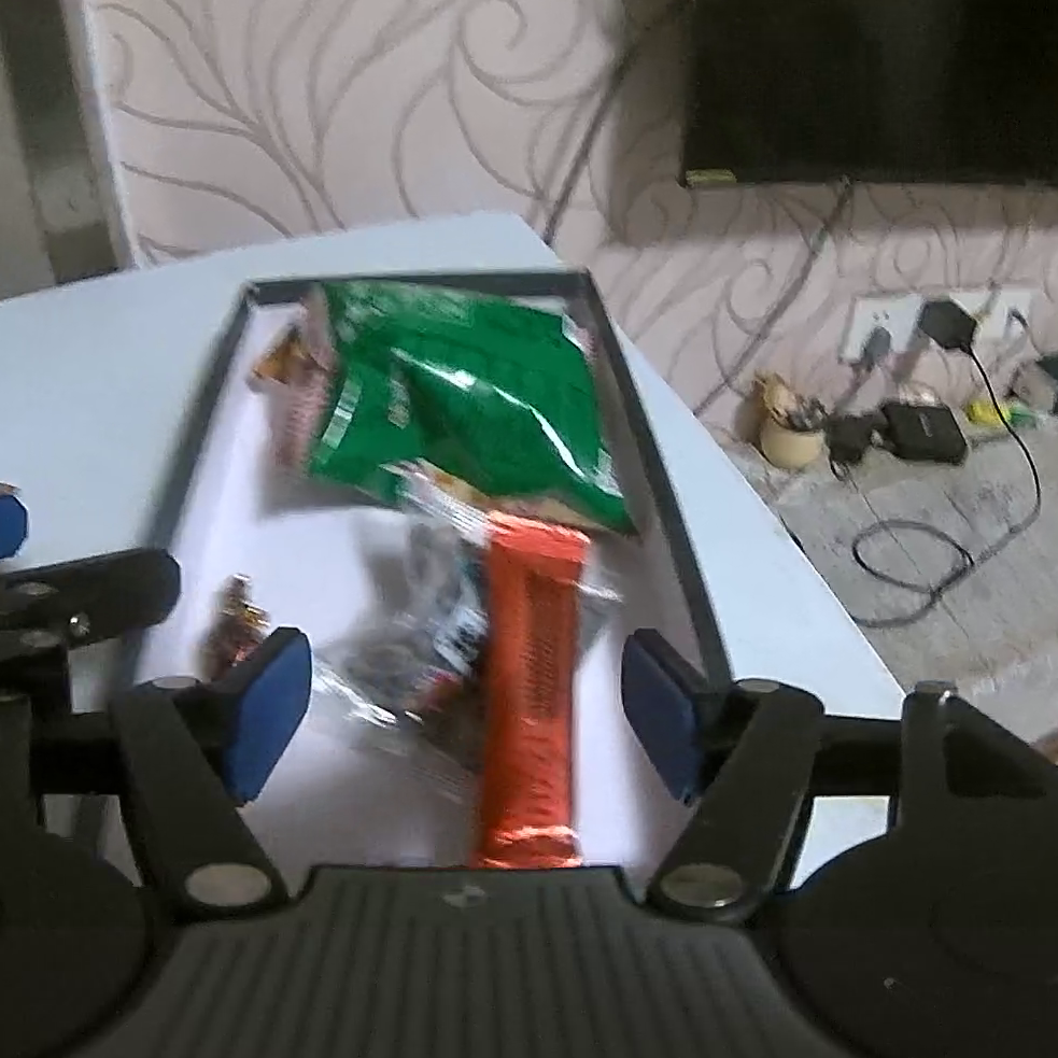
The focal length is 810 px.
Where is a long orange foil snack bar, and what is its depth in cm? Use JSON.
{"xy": [520, 707], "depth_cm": 21.0}
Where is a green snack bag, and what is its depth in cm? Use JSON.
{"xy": [478, 386], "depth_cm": 27.6}
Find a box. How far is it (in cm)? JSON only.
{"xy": [316, 547], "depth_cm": 30.1}
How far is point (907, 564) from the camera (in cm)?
77.3
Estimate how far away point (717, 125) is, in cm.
59.0
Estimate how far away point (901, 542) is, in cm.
79.6
